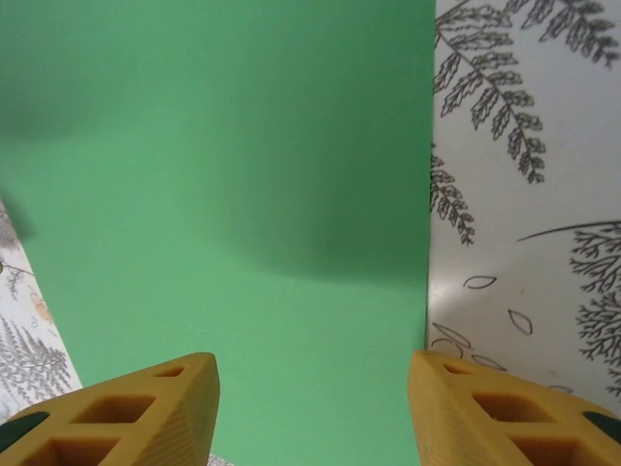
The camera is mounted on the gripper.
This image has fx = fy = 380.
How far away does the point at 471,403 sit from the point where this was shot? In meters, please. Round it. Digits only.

0.07

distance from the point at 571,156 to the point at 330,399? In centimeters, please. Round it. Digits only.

10

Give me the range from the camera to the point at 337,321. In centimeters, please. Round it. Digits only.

11

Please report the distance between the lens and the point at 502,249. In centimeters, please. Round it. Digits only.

8

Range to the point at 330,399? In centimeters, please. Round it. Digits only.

12

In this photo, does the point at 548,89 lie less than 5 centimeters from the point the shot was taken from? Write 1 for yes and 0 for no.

0

